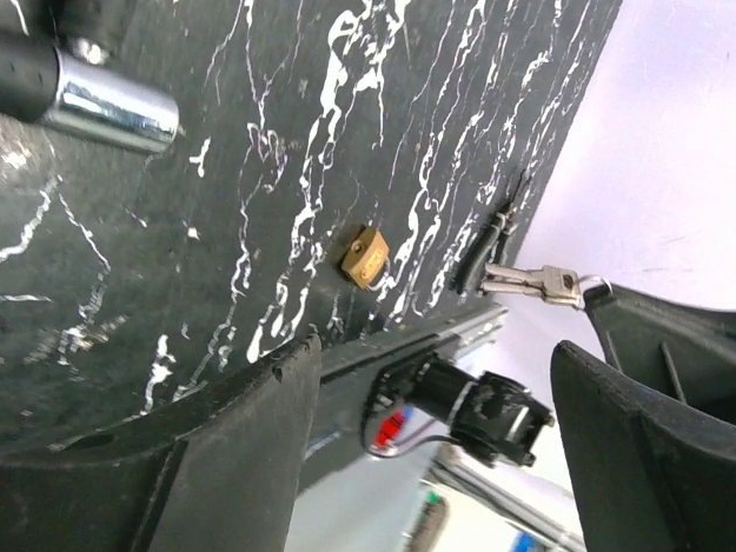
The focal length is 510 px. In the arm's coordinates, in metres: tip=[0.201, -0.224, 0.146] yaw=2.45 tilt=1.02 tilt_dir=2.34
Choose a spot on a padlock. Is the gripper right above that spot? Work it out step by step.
Padlock: pixel (364, 259)
Where the gripper would land: (127, 177)
Gap right in the picture ≈ 0.096 m
Gap up in the picture ≈ -0.143 m
Picture right, in the arm's axes = (cos(yaw), sin(yaw)) = (cos(2.45), sin(2.45)) = (-0.770, 0.638)
Picture up, in the arm's axes = (-sin(yaw), cos(yaw)) = (-0.638, -0.770)
Move = gap right × picture right + gap up × picture up = 0.096 × (-0.770, 0.638) + (-0.143) × (-0.638, -0.770) = (0.017, 0.171) m
Target = tip + move = (0.201, -0.224) + (0.017, 0.171) = (0.218, -0.053) m
Distance to move = √(0.017² + 0.171²) = 0.172 m
Lined up (within 0.02 m)? 0.172 ≥ 0.02, so no
